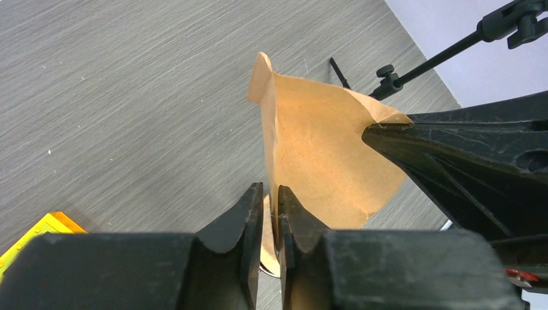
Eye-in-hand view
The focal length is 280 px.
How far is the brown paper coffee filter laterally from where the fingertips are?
0.047 m right.
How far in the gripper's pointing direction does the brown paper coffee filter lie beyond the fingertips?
0.021 m.
